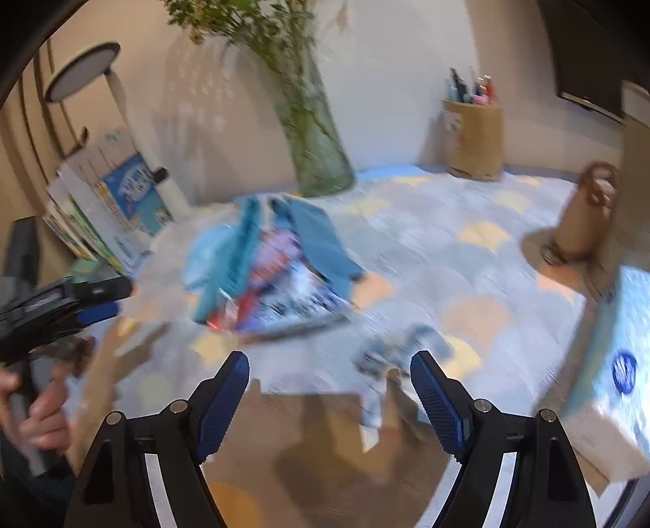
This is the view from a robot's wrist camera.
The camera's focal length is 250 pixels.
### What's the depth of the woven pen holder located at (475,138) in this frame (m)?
0.247

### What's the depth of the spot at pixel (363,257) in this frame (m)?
0.240

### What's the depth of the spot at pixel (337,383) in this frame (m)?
0.163

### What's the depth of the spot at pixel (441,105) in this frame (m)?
0.289

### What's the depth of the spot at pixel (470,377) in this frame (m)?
0.137

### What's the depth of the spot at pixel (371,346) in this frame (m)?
0.175

